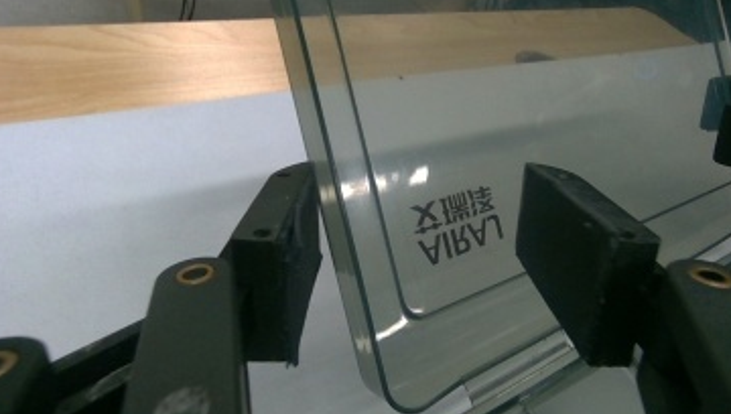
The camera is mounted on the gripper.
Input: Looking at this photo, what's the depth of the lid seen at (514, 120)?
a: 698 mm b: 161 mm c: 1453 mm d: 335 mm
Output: b
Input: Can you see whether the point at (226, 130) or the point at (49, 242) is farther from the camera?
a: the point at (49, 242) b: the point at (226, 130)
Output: b
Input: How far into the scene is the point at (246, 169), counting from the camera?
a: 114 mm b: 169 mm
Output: b
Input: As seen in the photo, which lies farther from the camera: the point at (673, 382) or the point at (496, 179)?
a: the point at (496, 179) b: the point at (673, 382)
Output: a
